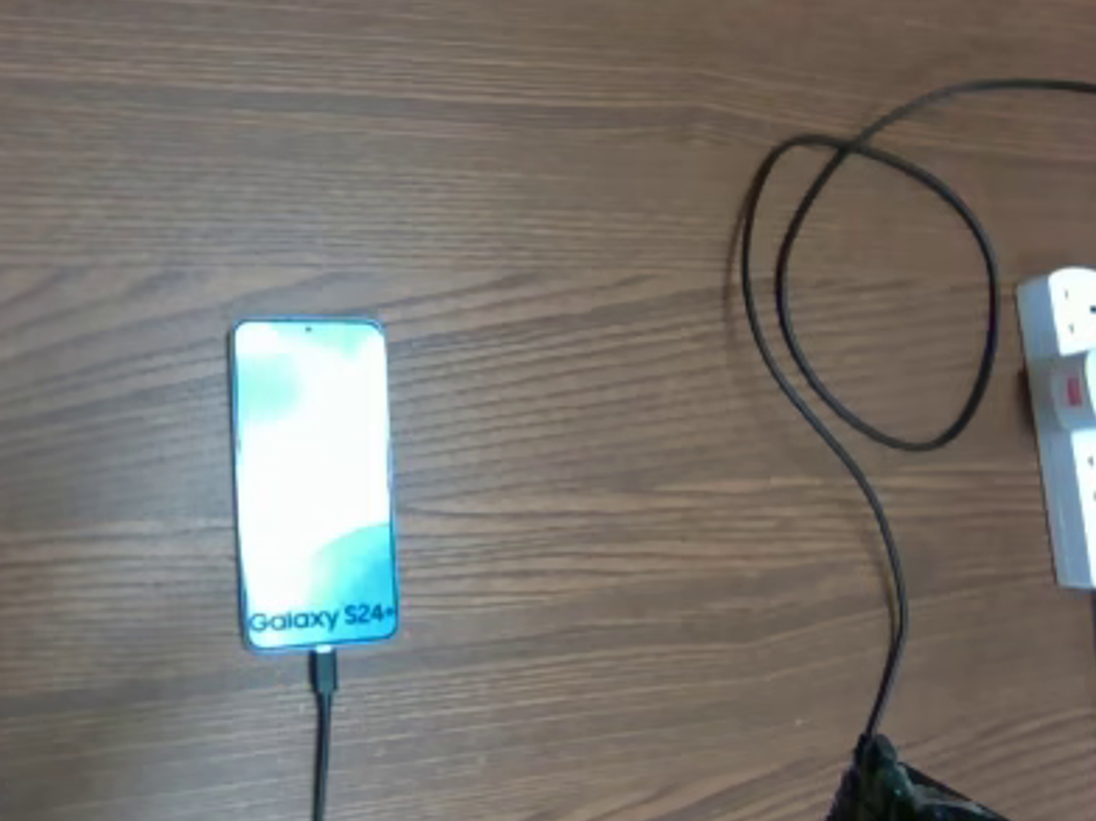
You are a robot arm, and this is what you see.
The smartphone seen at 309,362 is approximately 7.5 centimeters in width.
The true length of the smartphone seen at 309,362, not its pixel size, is 15.8 centimeters.
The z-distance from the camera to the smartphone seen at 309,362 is 44.6 centimeters.
